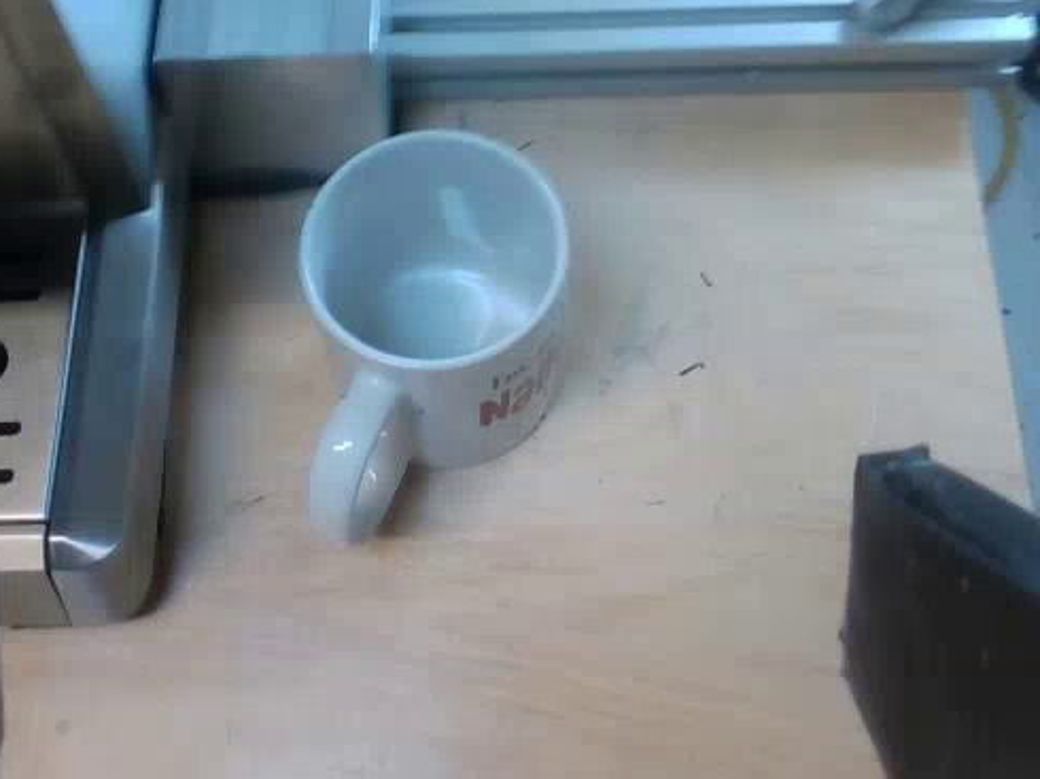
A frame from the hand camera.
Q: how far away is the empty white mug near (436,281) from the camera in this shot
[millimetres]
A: Roughly 462 millimetres
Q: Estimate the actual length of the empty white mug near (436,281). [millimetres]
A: Roughly 117 millimetres
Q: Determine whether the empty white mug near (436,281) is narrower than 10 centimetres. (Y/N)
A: Y
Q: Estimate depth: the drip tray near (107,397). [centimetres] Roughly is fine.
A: Roughly 42 centimetres
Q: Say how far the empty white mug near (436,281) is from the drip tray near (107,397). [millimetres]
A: Roughly 122 millimetres
